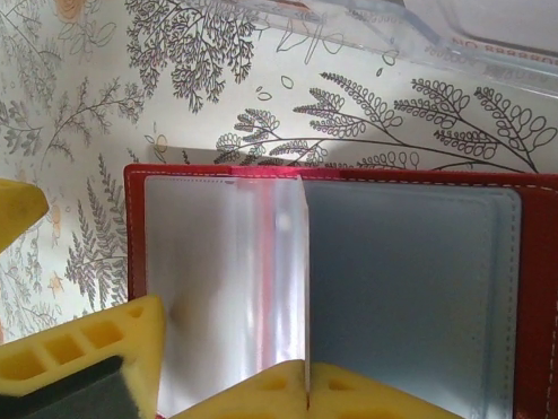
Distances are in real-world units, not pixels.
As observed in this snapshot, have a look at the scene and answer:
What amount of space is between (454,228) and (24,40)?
0.956ft

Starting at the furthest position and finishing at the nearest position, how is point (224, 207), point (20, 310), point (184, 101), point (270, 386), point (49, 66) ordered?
point (20, 310) > point (49, 66) > point (184, 101) > point (224, 207) > point (270, 386)

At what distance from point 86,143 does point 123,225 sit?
5.3cm

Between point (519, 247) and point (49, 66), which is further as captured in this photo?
point (49, 66)

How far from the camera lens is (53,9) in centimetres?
24.7

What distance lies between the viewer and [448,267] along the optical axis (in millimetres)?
95

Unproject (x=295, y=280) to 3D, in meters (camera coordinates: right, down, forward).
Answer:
(0.005, 0.021, 0.130)

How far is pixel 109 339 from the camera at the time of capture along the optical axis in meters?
0.136

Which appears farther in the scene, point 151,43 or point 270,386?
point 151,43

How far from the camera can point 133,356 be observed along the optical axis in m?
0.128

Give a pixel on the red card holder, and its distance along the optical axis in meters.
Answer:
(412, 284), 0.101 meters

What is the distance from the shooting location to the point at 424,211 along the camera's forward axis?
9.9 cm

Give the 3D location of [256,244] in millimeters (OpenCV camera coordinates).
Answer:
(-7, 11, 141)

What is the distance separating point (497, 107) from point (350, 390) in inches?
2.58

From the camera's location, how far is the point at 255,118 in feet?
0.473

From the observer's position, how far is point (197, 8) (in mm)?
160

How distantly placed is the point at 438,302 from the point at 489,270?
0.014 m

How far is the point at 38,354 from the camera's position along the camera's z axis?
121 millimetres
